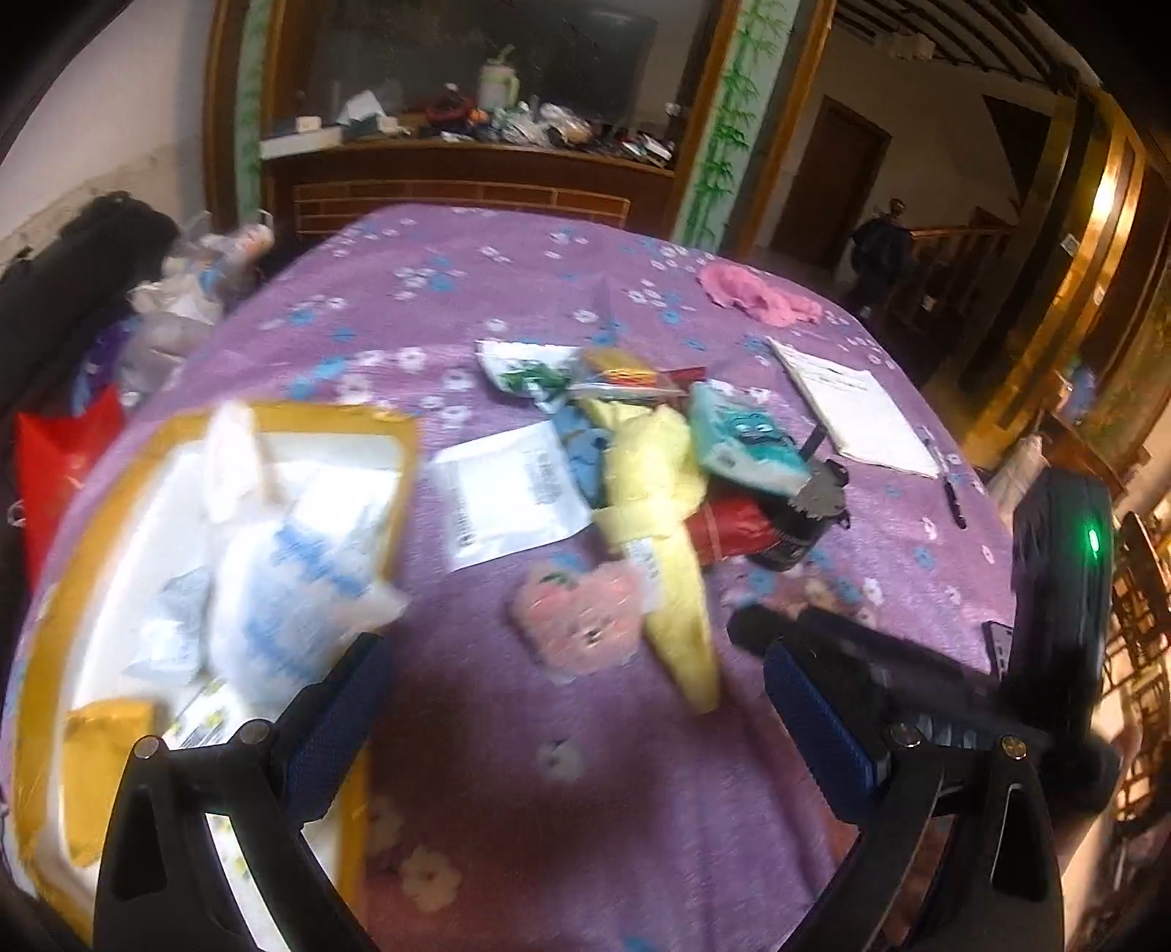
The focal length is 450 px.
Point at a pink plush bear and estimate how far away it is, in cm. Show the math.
Position in the image: (581, 618)
Opposite edges: (515, 624), (643, 618)
Size in the image = √((643 - 515)² + (624 - 618)²) = 128 px
Actual size ≈ 5.6 cm
Depth = focal length · actual size / size in the image = 450 · 5.6 / 128 = 19.7 cm
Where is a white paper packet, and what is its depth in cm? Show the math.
Position in the image: (506, 499)
Opposite edges: (441, 512), (571, 474)
Size in the image = √((571 - 441)² + (512 - 474)²) = 135 px
Actual size ≈ 7.3 cm
Depth = focal length · actual size / size in the image = 450 · 7.3 / 135 = 24.3 cm
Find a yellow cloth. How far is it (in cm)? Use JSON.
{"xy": [662, 506], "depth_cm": 20.3}
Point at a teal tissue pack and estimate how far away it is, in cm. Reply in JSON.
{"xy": [747, 440], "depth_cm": 20.4}
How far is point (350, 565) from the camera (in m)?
0.139
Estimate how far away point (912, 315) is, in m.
2.344
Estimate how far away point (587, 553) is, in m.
0.240
